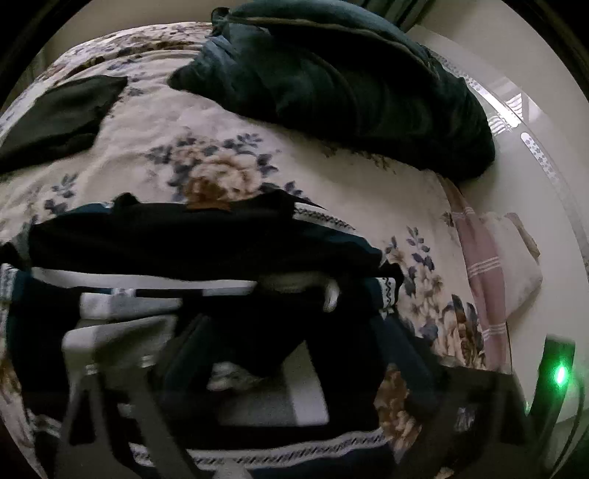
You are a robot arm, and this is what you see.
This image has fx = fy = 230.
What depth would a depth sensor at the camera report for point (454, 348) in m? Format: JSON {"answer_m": 0.291}
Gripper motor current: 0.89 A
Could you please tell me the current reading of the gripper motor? The gripper motor current is 0.89 A.
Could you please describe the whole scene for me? A dark garment with pale bands and patterned trim is spread out on a light floral bedspread, with blurry dark gripper parts in front of it. A dark, puffy cushion-like item lies further back, with a folded black cloth to the left and a pinkish striped fabric to the right. A black device with a glowing green light is at the lower right.
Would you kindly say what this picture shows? It shows a gripper's view of a dark garment with pale bands lying on a bed with a floral cover.
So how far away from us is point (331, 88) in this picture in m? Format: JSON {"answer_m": 0.270}
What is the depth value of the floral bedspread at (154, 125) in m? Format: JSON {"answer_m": 0.267}
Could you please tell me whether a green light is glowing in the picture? Yes, it is.
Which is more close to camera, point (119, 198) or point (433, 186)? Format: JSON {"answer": "point (119, 198)"}
